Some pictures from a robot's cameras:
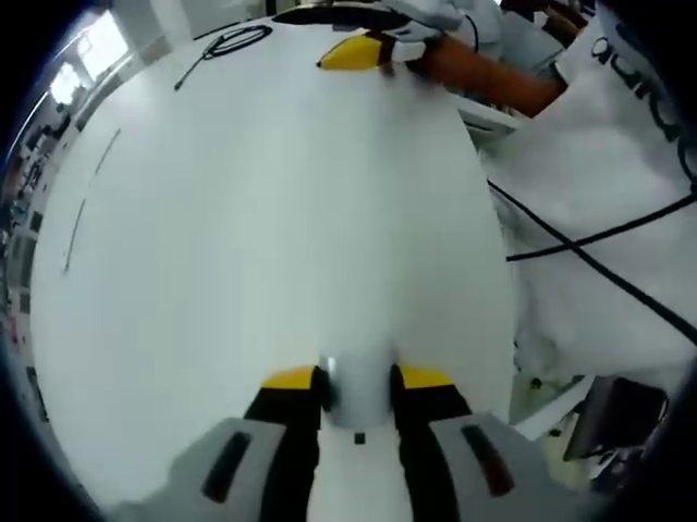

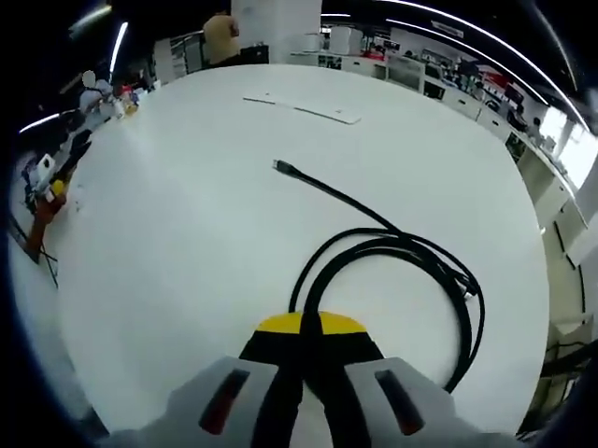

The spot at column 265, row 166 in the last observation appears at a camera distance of 222mm.
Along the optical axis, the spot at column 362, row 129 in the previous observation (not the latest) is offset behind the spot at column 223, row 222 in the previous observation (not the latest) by 26mm.
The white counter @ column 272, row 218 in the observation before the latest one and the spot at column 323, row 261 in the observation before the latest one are 50mm apart.
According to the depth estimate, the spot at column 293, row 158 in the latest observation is 233mm from the camera.
